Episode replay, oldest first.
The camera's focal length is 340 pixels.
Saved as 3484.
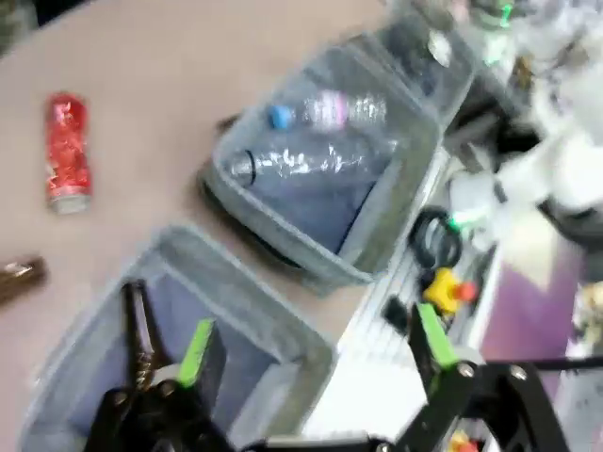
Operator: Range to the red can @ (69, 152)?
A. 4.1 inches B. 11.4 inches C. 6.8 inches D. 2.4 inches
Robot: B
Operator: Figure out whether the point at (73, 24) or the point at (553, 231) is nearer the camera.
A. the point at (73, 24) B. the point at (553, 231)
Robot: A
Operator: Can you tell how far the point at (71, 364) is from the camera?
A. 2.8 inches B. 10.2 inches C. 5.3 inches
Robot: B
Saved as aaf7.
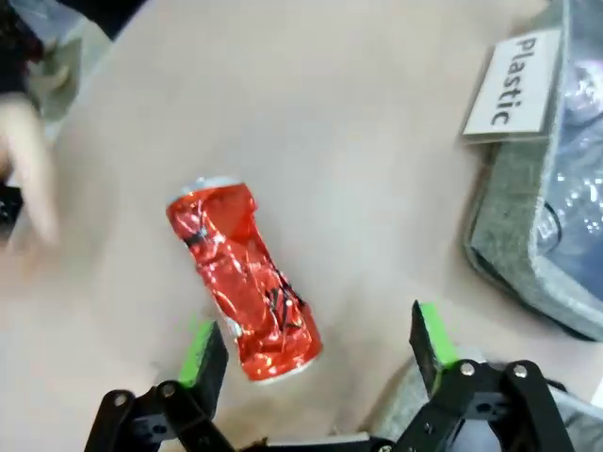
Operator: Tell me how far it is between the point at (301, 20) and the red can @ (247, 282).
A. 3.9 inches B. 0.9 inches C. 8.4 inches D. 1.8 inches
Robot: C
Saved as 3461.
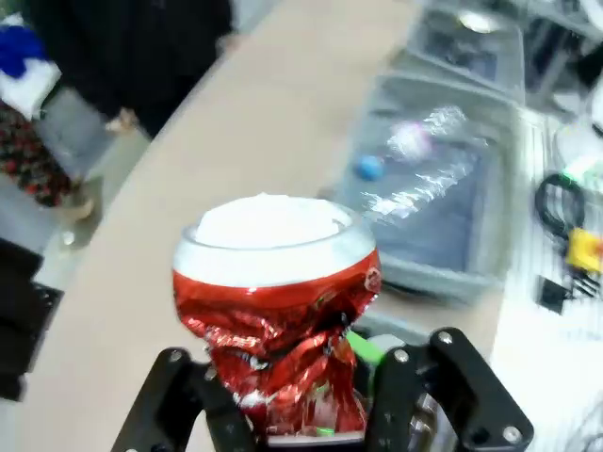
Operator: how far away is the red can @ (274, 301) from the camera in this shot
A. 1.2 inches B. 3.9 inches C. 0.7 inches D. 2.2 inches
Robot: B
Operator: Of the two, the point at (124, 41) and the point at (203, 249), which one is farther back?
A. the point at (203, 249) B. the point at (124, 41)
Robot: B
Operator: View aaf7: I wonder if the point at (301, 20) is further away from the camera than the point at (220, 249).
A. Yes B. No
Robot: A
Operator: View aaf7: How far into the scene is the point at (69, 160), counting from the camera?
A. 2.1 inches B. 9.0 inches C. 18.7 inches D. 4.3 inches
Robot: B
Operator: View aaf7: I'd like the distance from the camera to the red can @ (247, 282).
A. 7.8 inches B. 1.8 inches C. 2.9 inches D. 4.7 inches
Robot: A
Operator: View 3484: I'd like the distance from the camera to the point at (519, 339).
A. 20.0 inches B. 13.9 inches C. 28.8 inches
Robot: C
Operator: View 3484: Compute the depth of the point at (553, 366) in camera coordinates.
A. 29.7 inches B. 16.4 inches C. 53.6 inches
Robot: B
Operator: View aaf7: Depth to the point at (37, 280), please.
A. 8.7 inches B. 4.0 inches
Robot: A
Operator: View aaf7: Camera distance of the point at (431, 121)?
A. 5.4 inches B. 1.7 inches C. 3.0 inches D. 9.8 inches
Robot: D
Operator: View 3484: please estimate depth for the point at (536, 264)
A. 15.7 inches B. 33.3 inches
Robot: B
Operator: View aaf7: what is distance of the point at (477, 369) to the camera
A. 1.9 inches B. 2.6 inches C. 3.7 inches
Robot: C
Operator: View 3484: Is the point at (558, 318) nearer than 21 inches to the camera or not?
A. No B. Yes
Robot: A
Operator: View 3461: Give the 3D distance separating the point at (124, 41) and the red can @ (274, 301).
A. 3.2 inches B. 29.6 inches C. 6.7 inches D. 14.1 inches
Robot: B
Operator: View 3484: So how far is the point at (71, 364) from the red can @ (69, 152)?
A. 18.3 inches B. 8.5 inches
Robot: B
